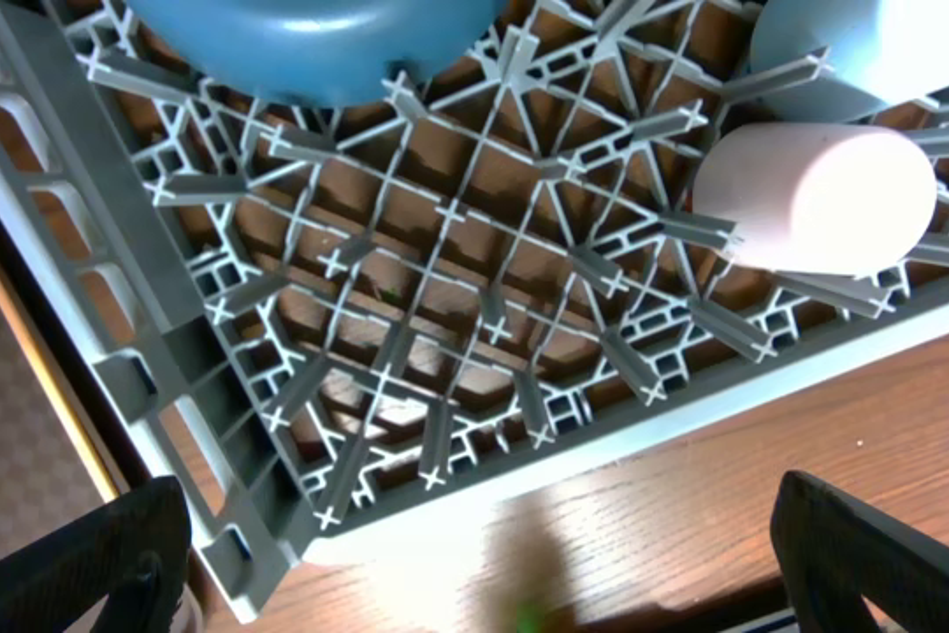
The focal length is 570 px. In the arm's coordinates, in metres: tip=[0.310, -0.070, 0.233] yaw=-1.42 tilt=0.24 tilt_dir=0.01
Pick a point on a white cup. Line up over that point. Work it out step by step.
White cup: at (823, 187)
Spot straight below the gripper: (470, 297)
Error right in the picture ~ 0.135 m
Error up in the picture ~ 0.060 m
Picture right, in the arm's axes = (cos(yaw), sin(yaw)) = (cos(-1.42), sin(-1.42)) = (0.150, -0.989)
Picture up, in the arm's axes = (-sin(yaw), cos(yaw)) = (0.989, 0.150)
Move = error right * picture right + error up * picture up = 0.135 * (0.150, -0.989) + 0.060 * (0.989, 0.150) = (0.080, -0.125) m
Target = tip + move = (0.310, -0.070) + (0.080, -0.125) = (0.390, -0.195) m
Distance to move = sqrt(0.080**2 + (-0.125)**2) = 0.148 m
Lined up before the move (within 0.02 m)? 0.148 >= 0.02, so no
